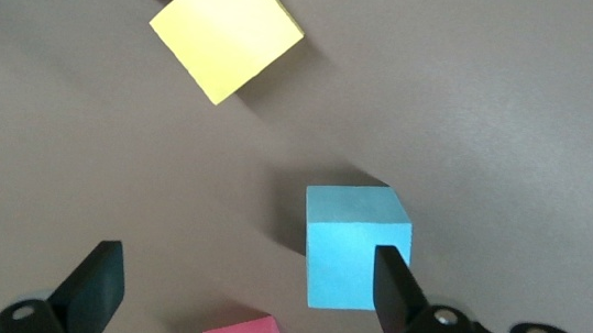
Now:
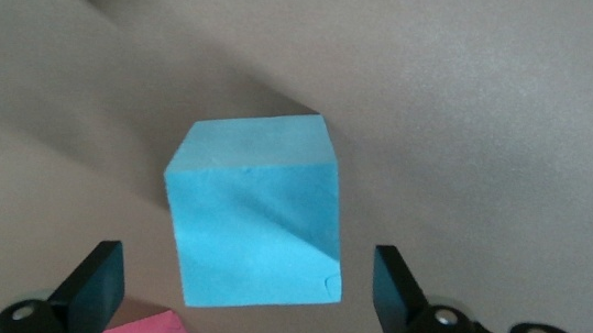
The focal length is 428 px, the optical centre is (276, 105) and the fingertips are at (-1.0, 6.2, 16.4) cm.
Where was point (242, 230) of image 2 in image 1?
[349, 260]
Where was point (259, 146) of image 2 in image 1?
[359, 209]
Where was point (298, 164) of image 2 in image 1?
[387, 223]
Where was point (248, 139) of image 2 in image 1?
[349, 202]
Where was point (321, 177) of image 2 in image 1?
[401, 231]
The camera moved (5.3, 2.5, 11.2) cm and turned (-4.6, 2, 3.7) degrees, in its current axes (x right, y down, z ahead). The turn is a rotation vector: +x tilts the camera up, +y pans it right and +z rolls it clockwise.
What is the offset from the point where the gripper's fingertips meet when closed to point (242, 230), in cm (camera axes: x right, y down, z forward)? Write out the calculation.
Match in image 1: (349, 260)
Lens distortion: small
Corrected for the turn = (349, 260) rotated by (4.6, -2, -3.7) degrees = (341, 217)
Shift in x = 341 - 242 = 99 px
Pixels from centre = 341 - 276 = 65 px
Depth = (focal length * move right - pixels from centre * move ahead) / shift = (428 * 5.3 - 65 * 11.2) / 99 = (2268.4 - 728) / 99 = 1540.4 / 99 = 15.6 cm
Right of the camera = (x - centre x) * depth / focal length = (242 - 276) * 15.6 / 428 = -1.2 cm
Down from the camera = (y - centre y) * depth / focal length = (230 - 105) * 15.6 / 428 = 4.6 cm
Offset = (right, down, depth) - fingertips = (-1.2, 4.6, 15.6) - (-1.0, 6.2, 16.4) = (-0.2, -1.6, -0.8) cm
Would closing now pinch that exact spot? maybe
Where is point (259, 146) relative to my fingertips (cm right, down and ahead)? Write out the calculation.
Match in image 1: (359, 209)
Lens distortion: small
Corrected for the turn = (359, 209) rotated by (4.6, -2, -3.7) degrees = (348, 168)
Shift in x = 348 - 259 = 89 px
Pixels from centre = 348 - 276 = 72 px
Depth = (focal length * move right - pixels from centre * move ahead) / shift = (428 * 5.3 - 72 * 11.2) / 89 = (2268.4 - 806.4) / 89 = 1462 / 89 = 16.4 cm
Right of the camera = (x - centre x) * depth / focal length = (259 - 276) * 16.4 / 428 = -0.7 cm
Down from the camera = (y - centre y) * depth / focal length = (146 - 105) * 16.4 / 428 = 1.6 cm
Offset = (right, down, depth) - fingertips = (-0.7, 1.6, 16.4) - (-1.0, 6.2, 16.4) = (0.3, -4.6, 0.0) cm
Would closing now pinch that exact spot? no
